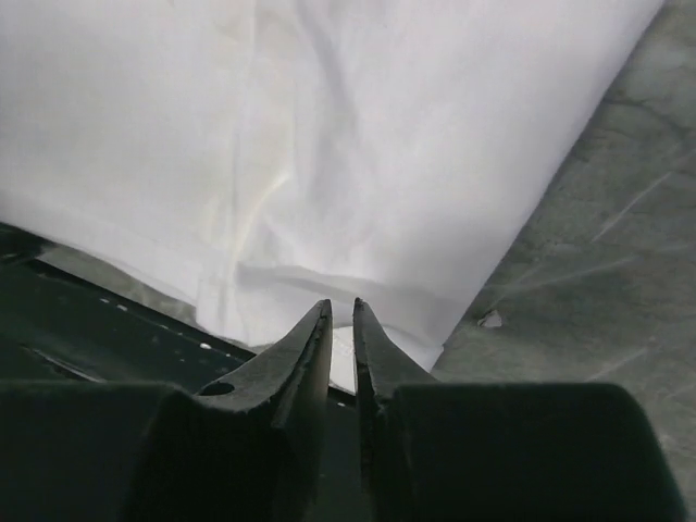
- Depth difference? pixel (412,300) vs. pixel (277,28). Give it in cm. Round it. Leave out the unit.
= 4
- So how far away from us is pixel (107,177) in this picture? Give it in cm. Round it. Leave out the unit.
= 20
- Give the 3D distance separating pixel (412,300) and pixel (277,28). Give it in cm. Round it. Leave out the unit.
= 12
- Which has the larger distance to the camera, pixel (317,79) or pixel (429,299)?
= pixel (429,299)
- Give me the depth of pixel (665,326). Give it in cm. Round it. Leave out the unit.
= 16
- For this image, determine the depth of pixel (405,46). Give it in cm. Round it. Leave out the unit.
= 14
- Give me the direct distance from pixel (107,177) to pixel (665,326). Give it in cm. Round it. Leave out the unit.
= 24
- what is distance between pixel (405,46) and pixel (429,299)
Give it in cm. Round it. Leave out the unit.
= 10
